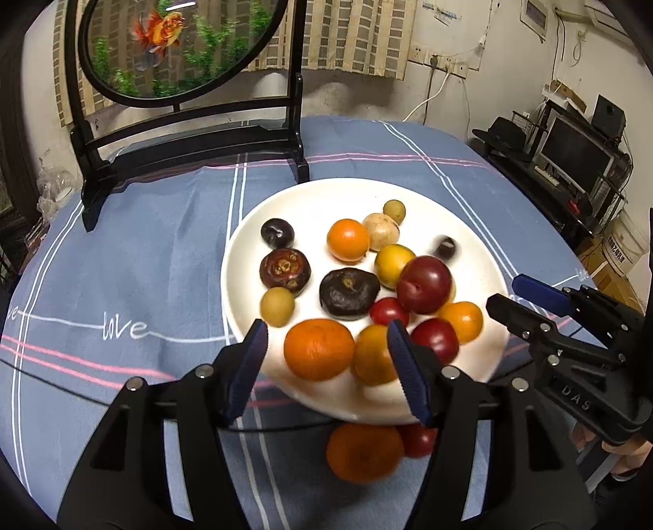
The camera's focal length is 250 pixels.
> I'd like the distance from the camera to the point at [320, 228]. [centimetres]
Around 25.7 centimetres
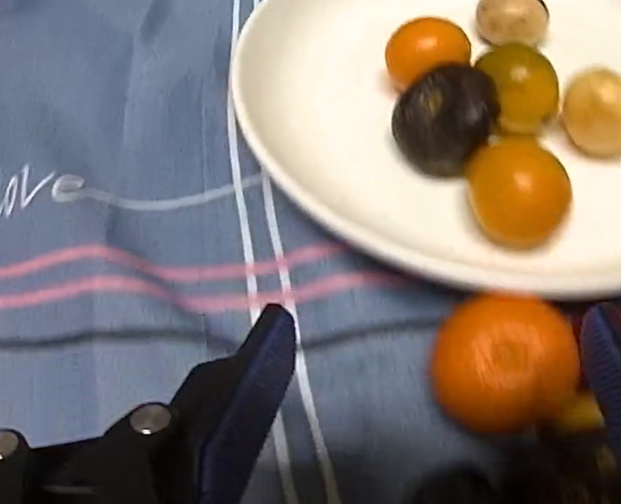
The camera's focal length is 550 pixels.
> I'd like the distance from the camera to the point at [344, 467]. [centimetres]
Around 16.8 centimetres
